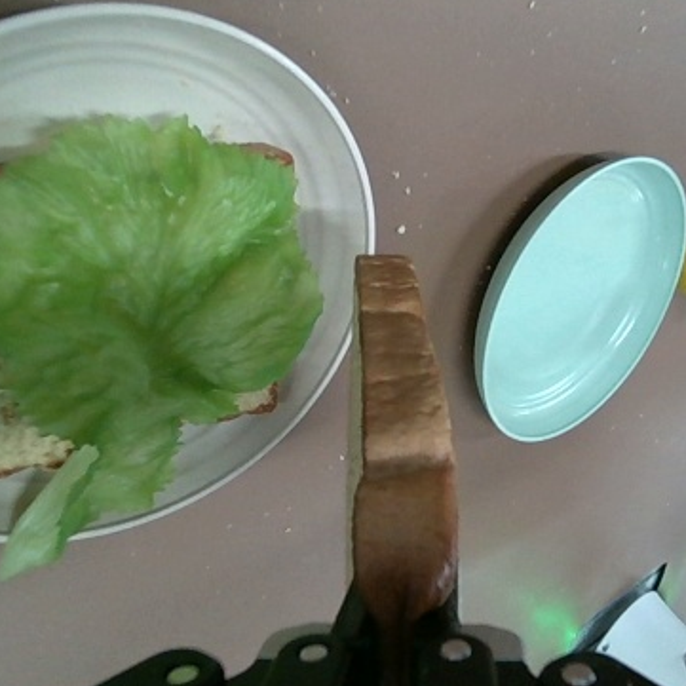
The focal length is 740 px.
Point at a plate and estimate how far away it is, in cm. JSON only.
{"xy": [582, 287], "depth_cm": 49.8}
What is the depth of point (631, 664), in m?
0.841
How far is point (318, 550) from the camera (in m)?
0.435
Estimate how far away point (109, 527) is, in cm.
29.7
